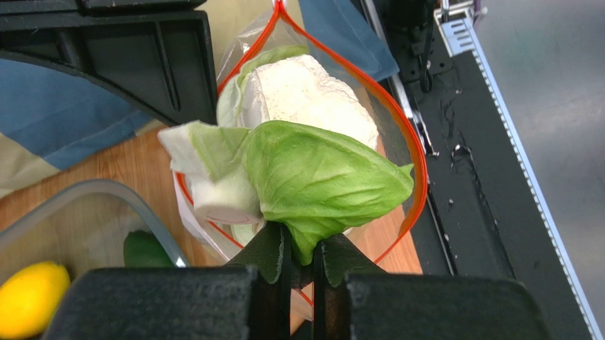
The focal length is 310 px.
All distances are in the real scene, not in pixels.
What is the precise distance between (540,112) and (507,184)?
0.109 m

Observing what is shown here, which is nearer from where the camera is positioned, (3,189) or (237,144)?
(237,144)

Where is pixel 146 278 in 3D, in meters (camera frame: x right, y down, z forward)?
(-0.017, 0.012, 0.033)

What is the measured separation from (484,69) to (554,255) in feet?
0.815

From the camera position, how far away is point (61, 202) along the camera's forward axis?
0.342 metres

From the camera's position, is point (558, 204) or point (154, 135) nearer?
point (558, 204)

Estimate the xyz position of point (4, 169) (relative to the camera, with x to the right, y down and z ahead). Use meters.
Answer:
(-0.351, -0.004, 0.353)

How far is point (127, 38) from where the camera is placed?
0.146 metres

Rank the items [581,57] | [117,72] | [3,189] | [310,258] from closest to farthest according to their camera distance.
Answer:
1. [310,258]
2. [117,72]
3. [3,189]
4. [581,57]

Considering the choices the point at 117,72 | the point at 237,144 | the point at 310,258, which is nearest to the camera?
the point at 310,258

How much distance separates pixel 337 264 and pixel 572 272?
1.371ft

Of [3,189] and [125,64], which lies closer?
[125,64]

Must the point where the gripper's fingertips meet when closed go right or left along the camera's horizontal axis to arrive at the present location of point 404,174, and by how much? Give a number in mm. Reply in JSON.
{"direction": "right", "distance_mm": 30}

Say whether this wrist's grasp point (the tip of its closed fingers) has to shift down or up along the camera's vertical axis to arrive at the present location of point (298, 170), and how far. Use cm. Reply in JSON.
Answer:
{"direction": "up", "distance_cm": 2.0}

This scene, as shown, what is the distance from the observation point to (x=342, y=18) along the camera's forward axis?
0.389m

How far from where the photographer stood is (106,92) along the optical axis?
336 millimetres

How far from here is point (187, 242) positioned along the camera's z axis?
1.299 ft

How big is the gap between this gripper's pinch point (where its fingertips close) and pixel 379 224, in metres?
0.254

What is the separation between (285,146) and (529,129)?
42.0 centimetres

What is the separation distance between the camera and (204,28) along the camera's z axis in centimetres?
15.3

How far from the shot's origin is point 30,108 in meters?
0.318

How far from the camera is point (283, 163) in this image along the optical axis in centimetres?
9.2

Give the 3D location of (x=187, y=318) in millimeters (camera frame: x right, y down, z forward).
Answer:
(-12, 15, 31)

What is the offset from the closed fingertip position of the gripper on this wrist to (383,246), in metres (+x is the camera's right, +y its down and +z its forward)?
(0.096, 0.072, 0.229)

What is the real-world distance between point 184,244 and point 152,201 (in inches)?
2.94

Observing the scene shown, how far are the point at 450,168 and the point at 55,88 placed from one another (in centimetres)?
45.8

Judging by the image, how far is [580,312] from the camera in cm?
34.3
